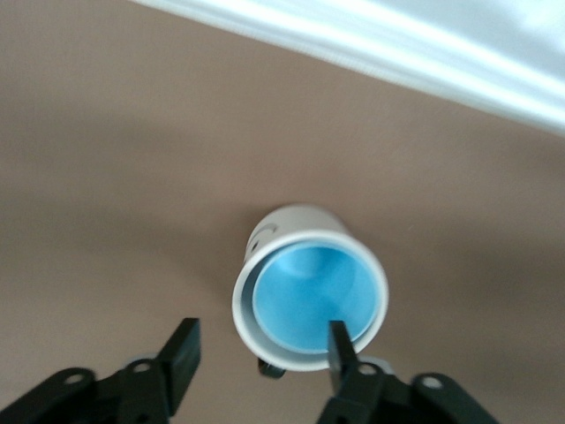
**How far should you strafe to line up with the blue cup seen at (308, 301)?
(1) left 27 mm
(2) right 27 mm**
2

**How far the fingers are from the mug seen at (282, 224)?
(1) 38 mm
(2) 18 mm
(3) 82 mm**
3

**how far forward must the claw go to be level with the blue cup seen at (308, 301)
(1) 147 mm
(2) 80 mm**
2

